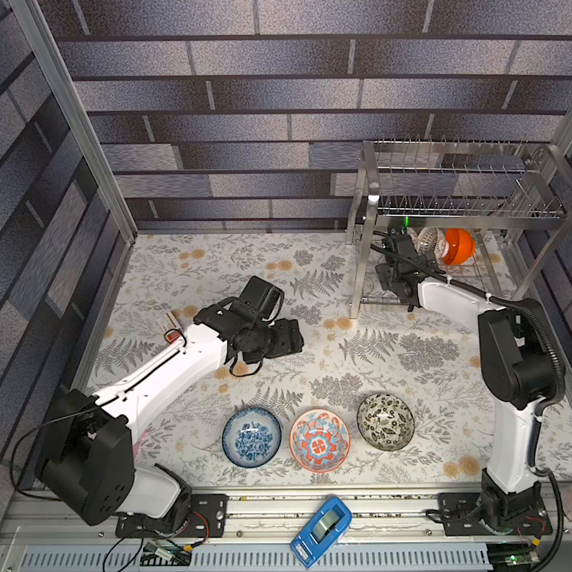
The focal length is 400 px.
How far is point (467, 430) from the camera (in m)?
0.86
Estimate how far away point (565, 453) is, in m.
0.83
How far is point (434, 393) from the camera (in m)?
0.91
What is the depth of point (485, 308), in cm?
59.0
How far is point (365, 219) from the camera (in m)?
0.78
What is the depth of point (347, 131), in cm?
102.3
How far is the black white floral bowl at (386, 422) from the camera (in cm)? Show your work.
Real size ≈ 12.2 cm
Edges: (365, 442), (406, 401)
Size in the image = √((406 - 365)² + (442 - 401)²) = 58 px
Depth = focal length × real size / size in the image = 400 × 12.2 / 58 = 84.1 cm
